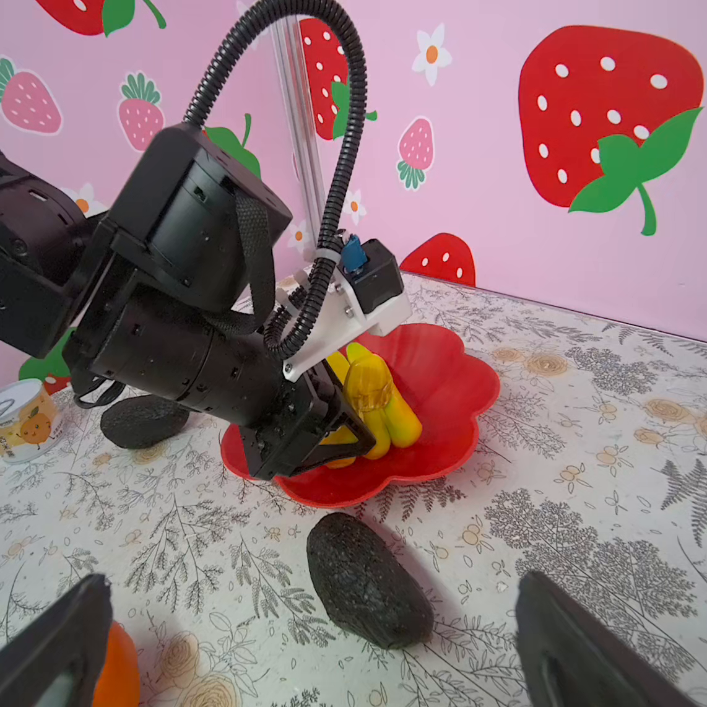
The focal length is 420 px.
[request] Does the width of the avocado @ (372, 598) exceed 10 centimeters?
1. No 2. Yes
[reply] 1. No
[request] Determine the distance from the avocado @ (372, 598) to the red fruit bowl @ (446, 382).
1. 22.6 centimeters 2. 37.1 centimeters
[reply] 1. 22.6 centimeters
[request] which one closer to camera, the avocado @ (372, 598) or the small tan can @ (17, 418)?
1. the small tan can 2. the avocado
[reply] 2. the avocado
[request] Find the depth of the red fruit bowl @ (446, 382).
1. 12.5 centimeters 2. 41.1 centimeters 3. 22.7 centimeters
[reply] 2. 41.1 centimeters
